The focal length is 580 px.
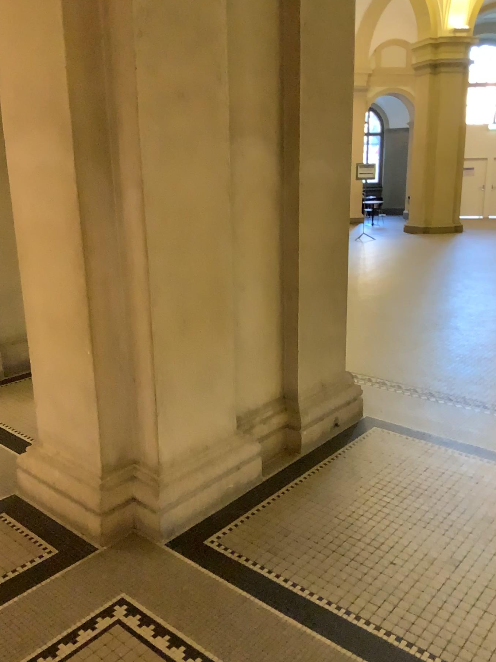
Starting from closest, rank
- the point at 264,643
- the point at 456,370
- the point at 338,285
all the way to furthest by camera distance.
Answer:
the point at 264,643
the point at 338,285
the point at 456,370

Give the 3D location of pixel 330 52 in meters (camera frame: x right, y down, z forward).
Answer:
(0.45, -1.53, 3.16)

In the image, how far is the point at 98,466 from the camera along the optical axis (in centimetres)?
257

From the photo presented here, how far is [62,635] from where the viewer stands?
6.74ft

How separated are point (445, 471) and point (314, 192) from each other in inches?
66.5

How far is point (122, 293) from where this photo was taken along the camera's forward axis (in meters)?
2.50

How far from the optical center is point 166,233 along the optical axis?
2.46m

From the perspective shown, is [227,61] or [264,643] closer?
[264,643]

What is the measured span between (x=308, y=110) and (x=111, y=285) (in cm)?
148

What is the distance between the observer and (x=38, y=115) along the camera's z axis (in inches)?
92.9

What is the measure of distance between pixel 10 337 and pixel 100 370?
2723 mm

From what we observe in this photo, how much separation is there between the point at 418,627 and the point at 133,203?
1935 mm

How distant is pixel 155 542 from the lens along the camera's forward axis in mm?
2574

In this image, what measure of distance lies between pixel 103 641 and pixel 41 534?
2.53 feet

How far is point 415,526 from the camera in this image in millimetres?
2665

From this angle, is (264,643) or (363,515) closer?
(264,643)

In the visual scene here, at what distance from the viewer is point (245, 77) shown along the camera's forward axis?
2800mm

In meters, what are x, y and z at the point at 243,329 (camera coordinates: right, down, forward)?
(-0.03, -0.01, 3.07)

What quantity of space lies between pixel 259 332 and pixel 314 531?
3.58 ft

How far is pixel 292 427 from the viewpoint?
11.2 ft

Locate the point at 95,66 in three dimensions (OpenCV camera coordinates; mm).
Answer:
(-592, -1025, 2230)

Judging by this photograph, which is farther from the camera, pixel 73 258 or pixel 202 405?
pixel 202 405

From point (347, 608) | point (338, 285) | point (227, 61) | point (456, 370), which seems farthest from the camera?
point (456, 370)
